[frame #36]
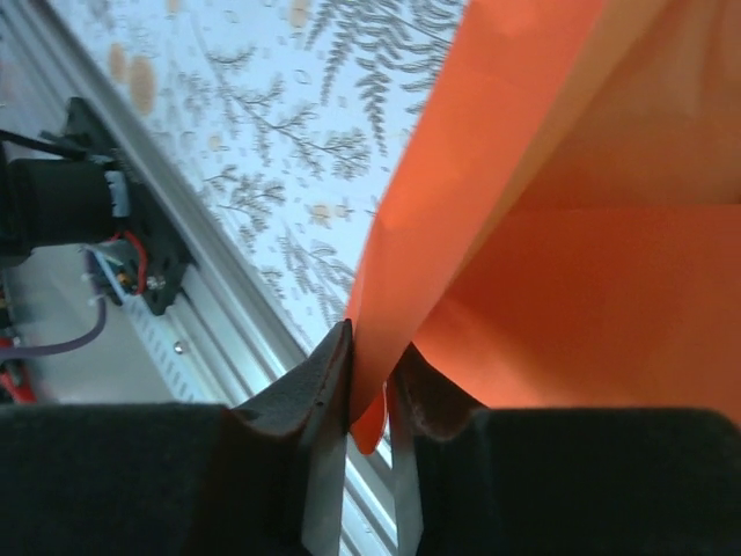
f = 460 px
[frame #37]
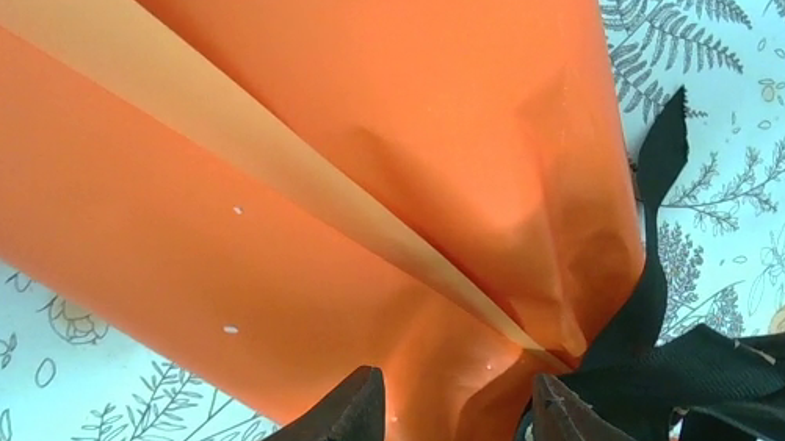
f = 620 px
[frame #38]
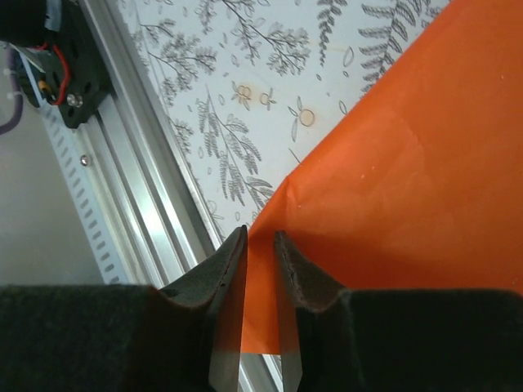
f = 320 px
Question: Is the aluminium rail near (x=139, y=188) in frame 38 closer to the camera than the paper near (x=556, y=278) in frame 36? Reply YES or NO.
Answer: NO

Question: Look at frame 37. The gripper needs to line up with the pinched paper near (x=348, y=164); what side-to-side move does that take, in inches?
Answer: left by 1.1 inches

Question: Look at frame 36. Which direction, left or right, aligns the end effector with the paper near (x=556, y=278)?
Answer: right

